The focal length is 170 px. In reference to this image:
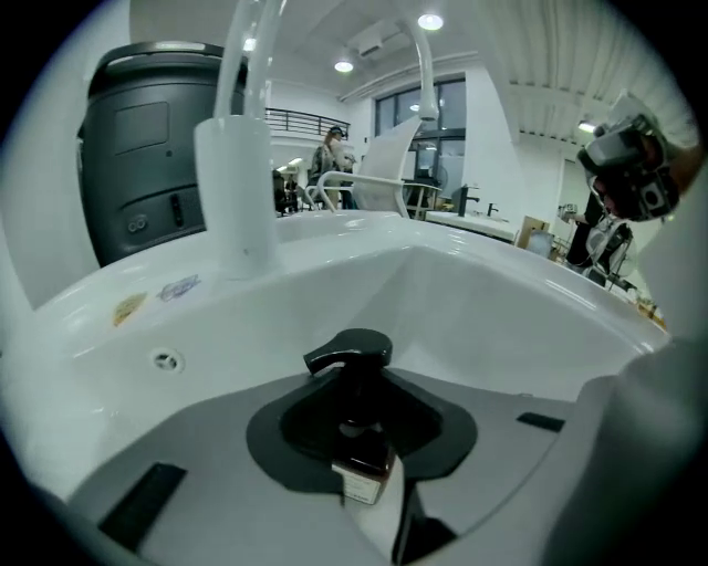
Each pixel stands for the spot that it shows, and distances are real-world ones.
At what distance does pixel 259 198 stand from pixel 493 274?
22.6 cm

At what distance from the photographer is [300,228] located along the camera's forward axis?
193 millimetres

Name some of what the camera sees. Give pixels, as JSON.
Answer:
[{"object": "brown pump bottle", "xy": [362, 463]}]

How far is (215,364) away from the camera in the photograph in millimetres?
93

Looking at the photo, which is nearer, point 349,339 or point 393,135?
point 349,339

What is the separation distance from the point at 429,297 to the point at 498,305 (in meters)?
0.083

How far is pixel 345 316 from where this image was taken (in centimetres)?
16.5

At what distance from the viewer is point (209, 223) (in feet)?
0.297

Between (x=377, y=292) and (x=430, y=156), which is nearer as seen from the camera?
(x=377, y=292)

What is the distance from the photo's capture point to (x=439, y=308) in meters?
0.201

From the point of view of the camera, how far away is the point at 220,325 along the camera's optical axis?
0.309ft

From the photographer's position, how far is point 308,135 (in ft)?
15.360

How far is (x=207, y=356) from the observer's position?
8.9 centimetres

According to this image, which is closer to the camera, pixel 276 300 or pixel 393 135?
pixel 276 300

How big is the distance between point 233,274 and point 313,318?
7.4cm

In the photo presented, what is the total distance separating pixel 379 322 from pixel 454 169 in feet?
18.244

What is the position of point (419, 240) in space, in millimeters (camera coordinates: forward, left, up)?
(214, -87, 60)

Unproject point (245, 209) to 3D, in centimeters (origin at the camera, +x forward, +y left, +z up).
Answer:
(9.4, 7.3, 5.0)
